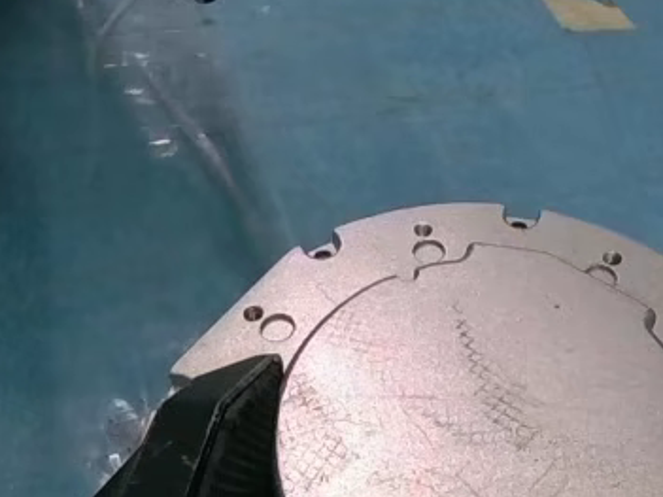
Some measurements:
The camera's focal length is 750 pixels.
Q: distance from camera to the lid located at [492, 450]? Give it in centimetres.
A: 8.7cm.
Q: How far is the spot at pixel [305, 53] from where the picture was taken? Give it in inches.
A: 8.2in.
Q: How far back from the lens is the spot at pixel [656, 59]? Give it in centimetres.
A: 22.0cm.
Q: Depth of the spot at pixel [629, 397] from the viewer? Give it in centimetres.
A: 9.1cm.
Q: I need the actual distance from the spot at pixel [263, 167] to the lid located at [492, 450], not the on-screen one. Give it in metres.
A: 0.109m.
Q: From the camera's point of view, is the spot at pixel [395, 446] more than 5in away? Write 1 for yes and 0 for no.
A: 0
